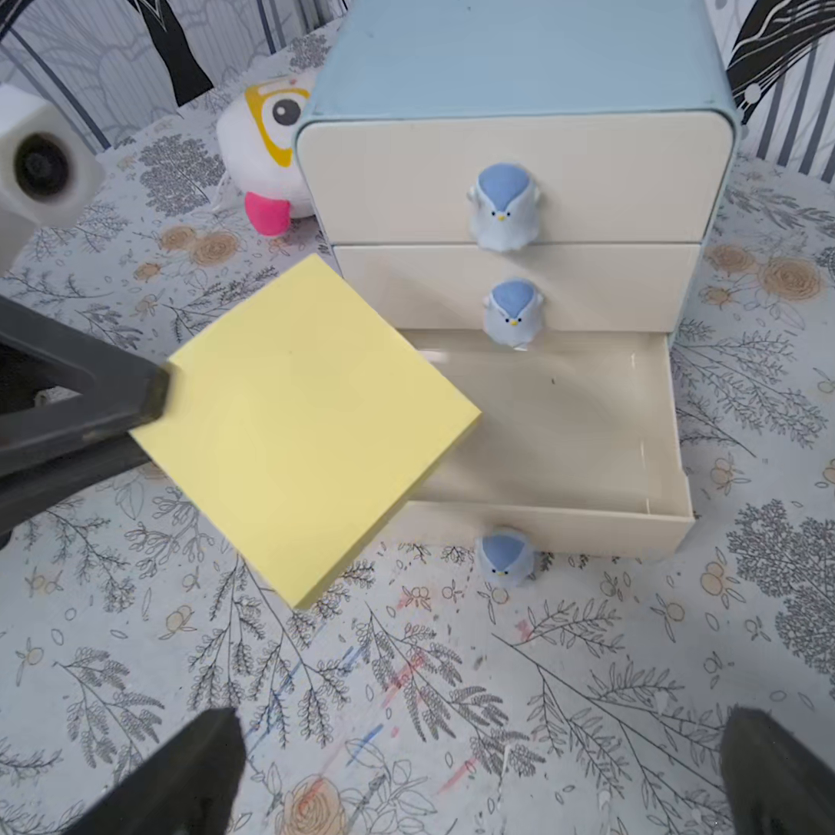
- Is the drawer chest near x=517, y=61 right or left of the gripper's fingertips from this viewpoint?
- right
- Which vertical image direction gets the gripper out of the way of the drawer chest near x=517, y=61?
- down
